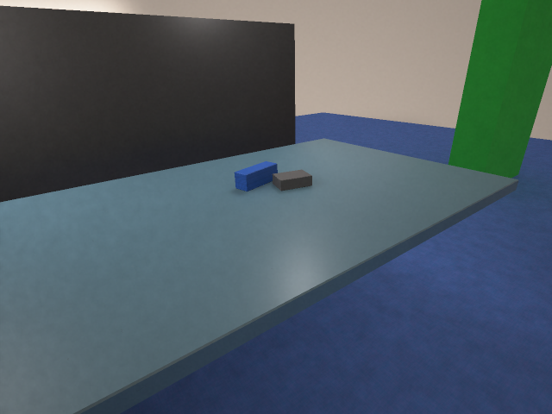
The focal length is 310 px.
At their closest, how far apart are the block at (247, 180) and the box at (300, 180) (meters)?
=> 0.014
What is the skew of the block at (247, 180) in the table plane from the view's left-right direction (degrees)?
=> 50
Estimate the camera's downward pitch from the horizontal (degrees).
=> 24
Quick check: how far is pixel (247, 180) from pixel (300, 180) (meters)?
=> 0.131
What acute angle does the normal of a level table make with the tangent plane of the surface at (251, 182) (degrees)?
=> 0
